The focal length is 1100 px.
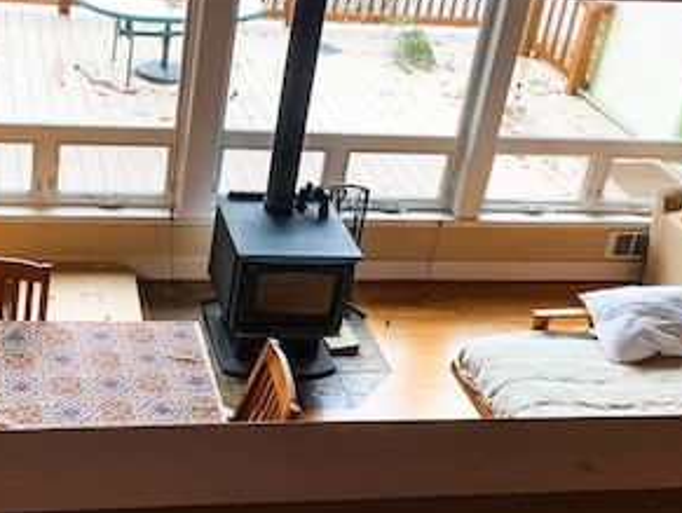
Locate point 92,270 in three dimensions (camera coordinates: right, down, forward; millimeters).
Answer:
(-1248, 72, 5455)

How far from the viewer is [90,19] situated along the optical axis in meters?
5.15

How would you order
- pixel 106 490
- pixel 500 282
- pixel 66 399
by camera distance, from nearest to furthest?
1. pixel 106 490
2. pixel 66 399
3. pixel 500 282

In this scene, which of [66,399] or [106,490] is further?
[66,399]

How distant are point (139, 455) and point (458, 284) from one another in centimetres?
566

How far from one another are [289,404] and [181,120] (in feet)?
8.82

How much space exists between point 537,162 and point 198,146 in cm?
195

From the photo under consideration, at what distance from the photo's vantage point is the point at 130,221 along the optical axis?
5490mm

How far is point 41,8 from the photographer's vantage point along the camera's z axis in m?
5.08

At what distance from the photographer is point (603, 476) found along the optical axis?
0.65m

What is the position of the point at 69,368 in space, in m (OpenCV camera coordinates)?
(-0.85, 0.35, 3.41)

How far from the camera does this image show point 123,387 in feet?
11.1

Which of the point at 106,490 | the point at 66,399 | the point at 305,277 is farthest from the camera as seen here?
the point at 305,277

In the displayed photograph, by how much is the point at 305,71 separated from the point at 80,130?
124cm

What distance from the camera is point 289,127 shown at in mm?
4936

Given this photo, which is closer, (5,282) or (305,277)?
(5,282)

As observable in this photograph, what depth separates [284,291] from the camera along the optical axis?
4.99 meters

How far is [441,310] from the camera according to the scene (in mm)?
5896

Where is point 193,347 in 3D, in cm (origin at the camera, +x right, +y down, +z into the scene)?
(-49, 30, 363)

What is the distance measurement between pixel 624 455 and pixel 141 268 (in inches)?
201

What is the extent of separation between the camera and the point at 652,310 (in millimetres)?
4918

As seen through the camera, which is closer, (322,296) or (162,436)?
(162,436)

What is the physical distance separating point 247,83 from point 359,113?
0.64 meters
